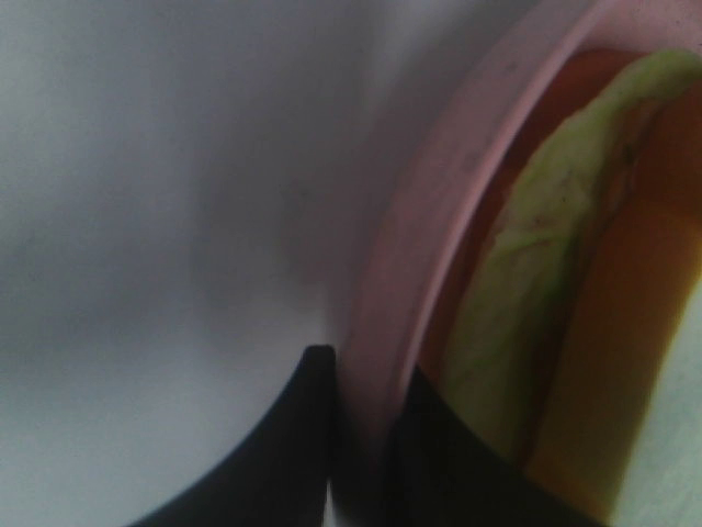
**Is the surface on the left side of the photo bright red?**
No, the surface on the left is greyish.

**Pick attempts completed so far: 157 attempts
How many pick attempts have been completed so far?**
157 attempts have been completed so far.

**How far does the camera sit from pixel (510, 284)? Answer in a sentence.**
Measured from the camera, pixel (510, 284) is 114 millimeters away.

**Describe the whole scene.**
A dark gripper is at the curved pink rim of a container or dish, seen very close up. Inside the rim are pieces in reddish-brown, yellow-green, orange and pale tones. A plain greyish surface fills the left side of the view.

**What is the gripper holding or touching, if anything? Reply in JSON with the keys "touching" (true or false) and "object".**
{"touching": true, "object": "curved pink rim of a container or dish"}

